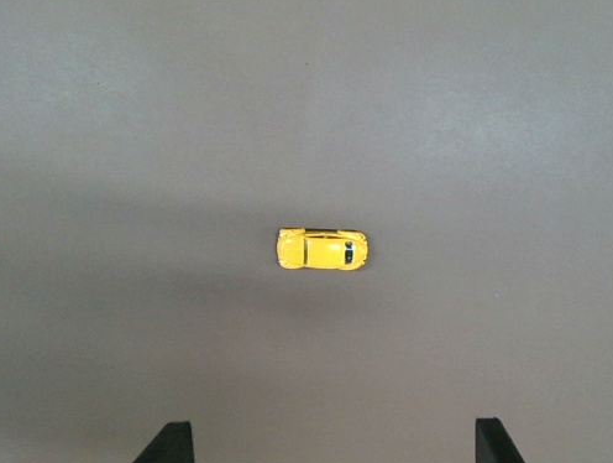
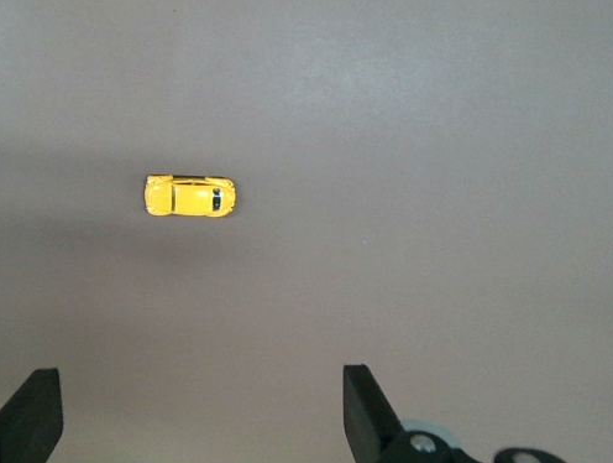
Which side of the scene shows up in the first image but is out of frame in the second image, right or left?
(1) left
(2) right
1
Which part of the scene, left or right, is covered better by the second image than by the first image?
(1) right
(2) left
1
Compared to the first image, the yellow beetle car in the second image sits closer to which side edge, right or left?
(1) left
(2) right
1
